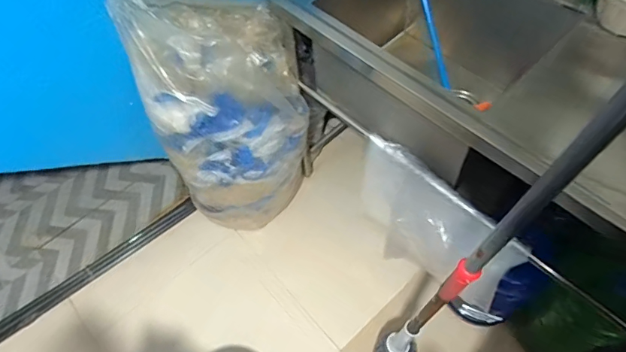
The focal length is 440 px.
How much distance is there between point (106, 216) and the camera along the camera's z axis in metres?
1.761

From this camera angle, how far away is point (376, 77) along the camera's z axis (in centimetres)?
98.7

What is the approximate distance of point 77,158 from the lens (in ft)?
4.408

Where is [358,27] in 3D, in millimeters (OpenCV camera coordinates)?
(164, -536, 1570)

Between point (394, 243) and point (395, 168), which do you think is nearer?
point (395, 168)

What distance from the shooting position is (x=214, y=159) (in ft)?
4.060

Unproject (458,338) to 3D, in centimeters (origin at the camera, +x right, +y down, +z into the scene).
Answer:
(47.1, 52.3, 142.9)

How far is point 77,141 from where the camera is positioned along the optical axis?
4.312 feet

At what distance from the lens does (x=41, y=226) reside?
1717mm

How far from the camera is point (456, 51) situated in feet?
4.415

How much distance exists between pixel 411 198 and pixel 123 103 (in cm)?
87.9

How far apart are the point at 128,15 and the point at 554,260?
49.91 inches

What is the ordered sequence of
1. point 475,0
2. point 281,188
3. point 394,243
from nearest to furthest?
point 475,0, point 394,243, point 281,188

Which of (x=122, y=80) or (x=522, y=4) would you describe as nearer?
(x=522, y=4)

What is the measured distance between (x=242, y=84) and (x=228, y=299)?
33.44 inches

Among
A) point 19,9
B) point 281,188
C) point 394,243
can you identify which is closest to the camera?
point 19,9

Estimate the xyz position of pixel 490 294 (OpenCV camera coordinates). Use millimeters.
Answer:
(485, 322, 1205)

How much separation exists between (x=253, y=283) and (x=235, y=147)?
59.5cm

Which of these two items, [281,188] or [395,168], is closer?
[395,168]

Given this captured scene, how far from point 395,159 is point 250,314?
75.3 cm

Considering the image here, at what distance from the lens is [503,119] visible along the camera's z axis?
2.790 ft

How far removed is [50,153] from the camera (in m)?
1.282

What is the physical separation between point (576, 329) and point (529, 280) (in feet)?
0.621
